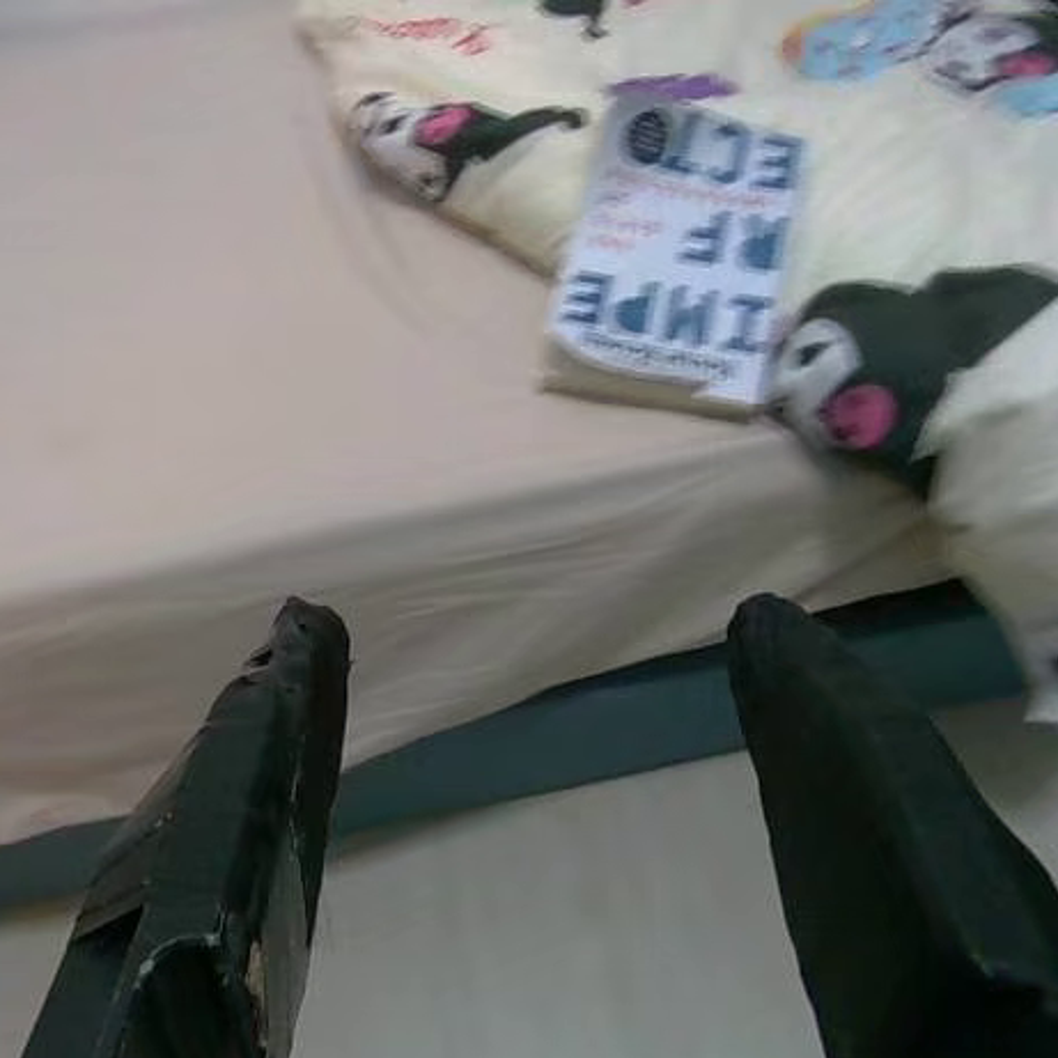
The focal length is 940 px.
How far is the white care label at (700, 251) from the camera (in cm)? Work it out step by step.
Physical size ~ 13.3 cm
Edges: (584, 217), (782, 275)
Size in the image = sqrt((782 - 584)**2 + (275 - 217)**2) = 206 px
Depth = focal length * physical size / size in the image = 940 * 13.3 / 206 = 60.7 cm
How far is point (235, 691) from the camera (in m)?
0.084
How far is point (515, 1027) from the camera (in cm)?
78.0
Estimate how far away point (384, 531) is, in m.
0.582
